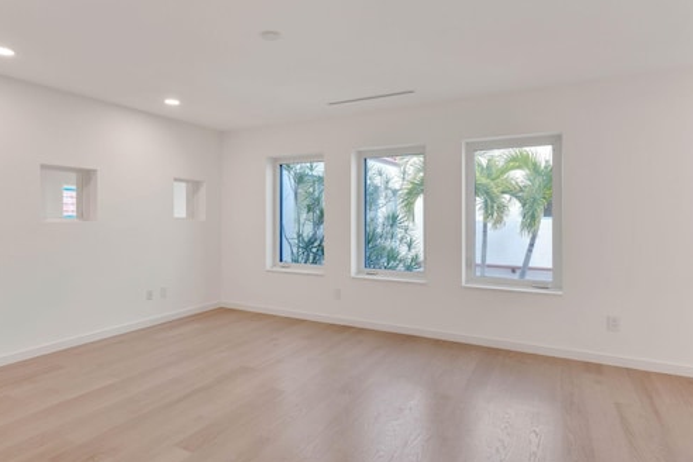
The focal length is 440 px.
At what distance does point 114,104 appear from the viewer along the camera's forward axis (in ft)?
14.0

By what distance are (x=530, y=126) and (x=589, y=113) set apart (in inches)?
18.1

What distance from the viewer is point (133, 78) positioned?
3461 millimetres

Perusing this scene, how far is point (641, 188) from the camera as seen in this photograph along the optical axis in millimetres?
3779

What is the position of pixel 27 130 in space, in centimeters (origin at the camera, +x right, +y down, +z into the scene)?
(-279, -88, 352)

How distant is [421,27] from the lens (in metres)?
2.66

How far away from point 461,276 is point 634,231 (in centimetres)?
146

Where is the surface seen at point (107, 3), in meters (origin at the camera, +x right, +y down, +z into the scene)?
(-1.30, -1.24, 2.19)

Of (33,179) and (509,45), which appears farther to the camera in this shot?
(33,179)

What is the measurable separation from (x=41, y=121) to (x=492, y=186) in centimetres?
430

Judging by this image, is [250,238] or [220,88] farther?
[250,238]

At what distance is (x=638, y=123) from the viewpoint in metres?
3.76

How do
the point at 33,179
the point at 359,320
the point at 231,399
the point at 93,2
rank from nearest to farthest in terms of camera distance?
1. the point at 93,2
2. the point at 231,399
3. the point at 33,179
4. the point at 359,320

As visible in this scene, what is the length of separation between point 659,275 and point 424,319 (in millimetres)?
2007

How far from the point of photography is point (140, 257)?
4636 millimetres

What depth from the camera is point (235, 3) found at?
227 centimetres

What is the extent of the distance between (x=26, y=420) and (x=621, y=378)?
420cm

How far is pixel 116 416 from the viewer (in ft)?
8.74

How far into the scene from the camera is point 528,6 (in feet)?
7.97

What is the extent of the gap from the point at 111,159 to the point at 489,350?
4175 mm

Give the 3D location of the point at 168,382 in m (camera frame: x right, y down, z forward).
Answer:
(-1.35, 1.13, 3.23)

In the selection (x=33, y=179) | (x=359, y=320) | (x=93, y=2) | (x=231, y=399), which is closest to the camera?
(x=93, y=2)
